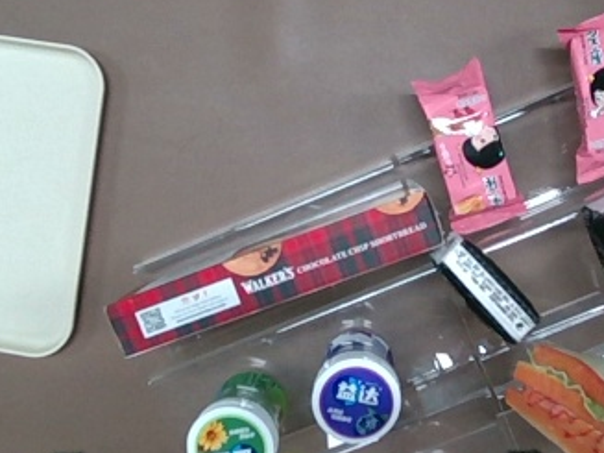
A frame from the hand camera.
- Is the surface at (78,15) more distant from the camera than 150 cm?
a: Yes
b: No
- b: No
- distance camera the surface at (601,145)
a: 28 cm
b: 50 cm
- b: 50 cm
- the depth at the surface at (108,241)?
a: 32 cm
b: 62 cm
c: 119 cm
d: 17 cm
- b: 62 cm
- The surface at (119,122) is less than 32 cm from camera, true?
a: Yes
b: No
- b: No
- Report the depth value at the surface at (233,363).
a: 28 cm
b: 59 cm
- b: 59 cm
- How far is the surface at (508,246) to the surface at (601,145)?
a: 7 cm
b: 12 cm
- b: 12 cm
